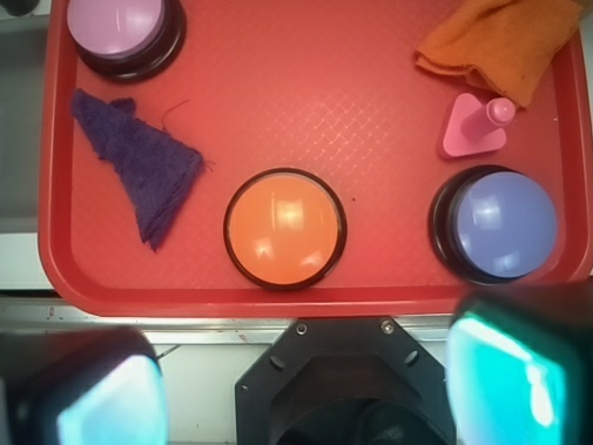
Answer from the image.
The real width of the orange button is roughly 8 centimeters.
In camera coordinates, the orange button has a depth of 24 centimeters.
